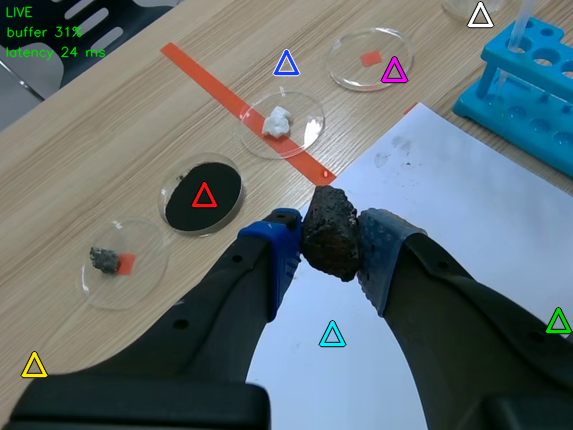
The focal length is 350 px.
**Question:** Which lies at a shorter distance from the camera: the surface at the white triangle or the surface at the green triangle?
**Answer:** the surface at the green triangle

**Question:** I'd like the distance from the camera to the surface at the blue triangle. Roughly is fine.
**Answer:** ~41 centimetres

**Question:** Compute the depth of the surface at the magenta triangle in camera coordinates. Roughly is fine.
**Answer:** ~38 centimetres

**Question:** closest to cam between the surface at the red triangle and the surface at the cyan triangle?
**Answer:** the surface at the cyan triangle

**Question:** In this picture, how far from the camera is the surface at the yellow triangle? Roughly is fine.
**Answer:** ~31 centimetres

